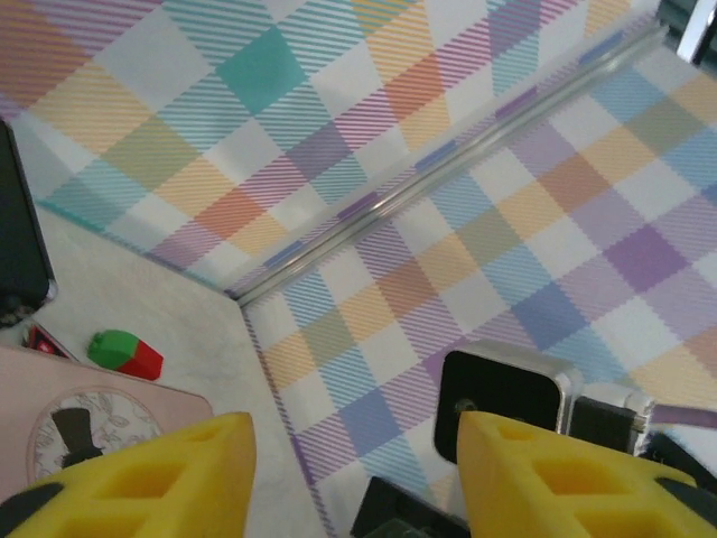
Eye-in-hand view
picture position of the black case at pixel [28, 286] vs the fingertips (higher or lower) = higher
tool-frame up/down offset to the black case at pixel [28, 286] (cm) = 8.5 down
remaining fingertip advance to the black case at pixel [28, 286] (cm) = 22.7
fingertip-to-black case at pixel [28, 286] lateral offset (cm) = 24.8 to the left
